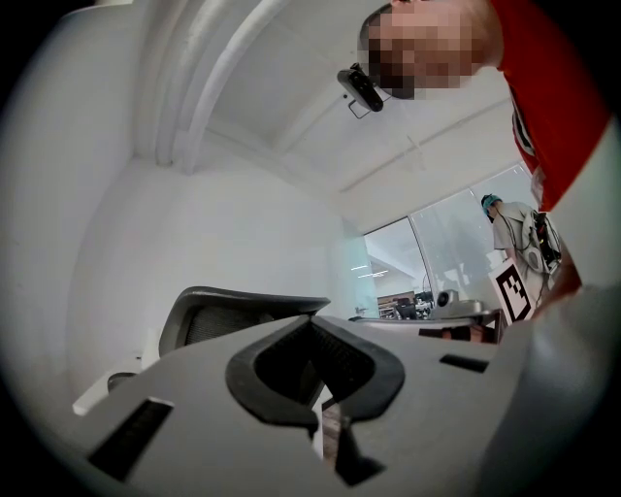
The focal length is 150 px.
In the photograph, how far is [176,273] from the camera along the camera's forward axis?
0.748 meters

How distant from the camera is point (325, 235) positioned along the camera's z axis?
1971 millimetres

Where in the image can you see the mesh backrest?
[243, 312]

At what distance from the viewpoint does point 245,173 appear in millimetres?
1359

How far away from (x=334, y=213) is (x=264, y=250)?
1.429 meters

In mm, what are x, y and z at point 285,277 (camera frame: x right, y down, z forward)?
(-227, 283, 1362)

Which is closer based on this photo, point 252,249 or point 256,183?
point 252,249

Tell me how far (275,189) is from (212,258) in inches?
40.16

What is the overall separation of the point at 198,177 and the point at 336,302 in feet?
6.346

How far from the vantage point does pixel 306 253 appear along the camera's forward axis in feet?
5.358

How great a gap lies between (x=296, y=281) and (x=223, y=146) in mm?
1626

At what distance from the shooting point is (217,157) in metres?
1.162

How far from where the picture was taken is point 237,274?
105.5cm

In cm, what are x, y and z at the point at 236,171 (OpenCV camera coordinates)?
(-73.3, -76.2, 128.0)

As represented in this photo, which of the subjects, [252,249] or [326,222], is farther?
[326,222]

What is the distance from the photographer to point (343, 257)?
2089 mm

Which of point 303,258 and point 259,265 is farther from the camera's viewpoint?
point 303,258

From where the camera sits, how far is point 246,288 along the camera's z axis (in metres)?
1.077
